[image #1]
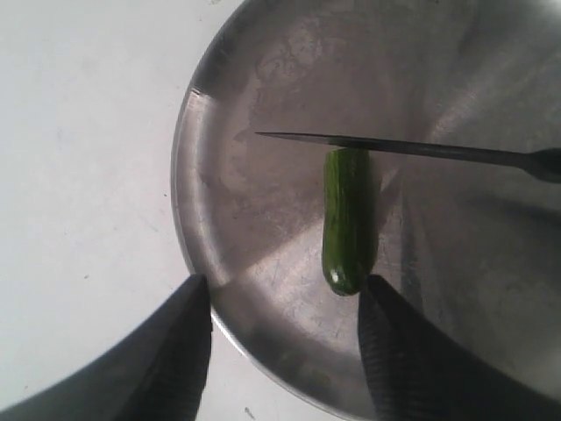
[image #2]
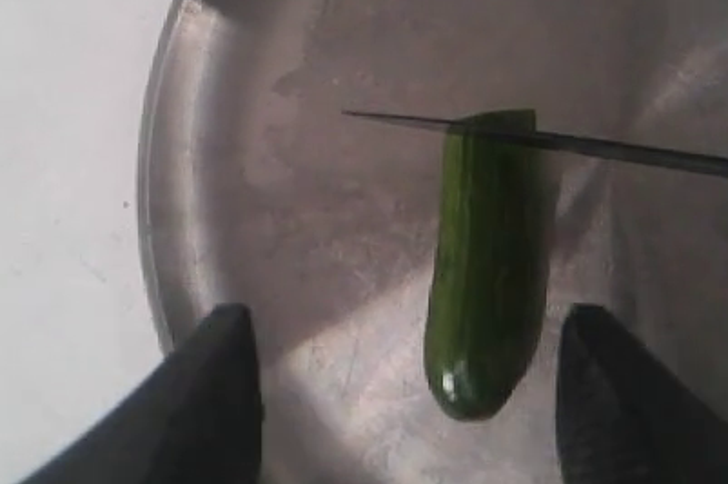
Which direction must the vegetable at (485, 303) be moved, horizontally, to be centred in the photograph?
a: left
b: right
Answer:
a
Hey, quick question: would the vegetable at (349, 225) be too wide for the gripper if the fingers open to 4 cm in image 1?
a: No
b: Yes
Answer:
a
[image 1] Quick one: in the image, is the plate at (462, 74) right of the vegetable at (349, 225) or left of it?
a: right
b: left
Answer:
a
